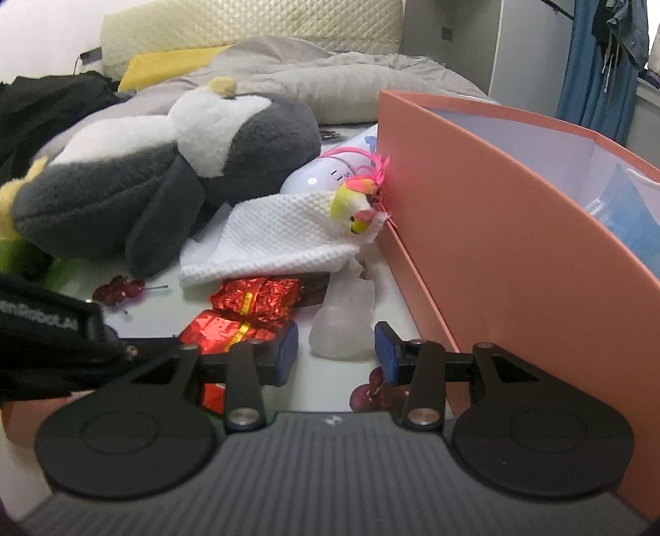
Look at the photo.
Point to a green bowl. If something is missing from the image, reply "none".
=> none
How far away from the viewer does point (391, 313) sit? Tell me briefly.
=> 198 mm from the camera.
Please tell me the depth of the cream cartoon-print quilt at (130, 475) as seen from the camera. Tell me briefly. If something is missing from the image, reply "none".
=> none
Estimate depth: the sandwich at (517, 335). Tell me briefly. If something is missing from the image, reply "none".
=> none
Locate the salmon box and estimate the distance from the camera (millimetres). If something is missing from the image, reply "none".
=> (515, 248), 95 mm
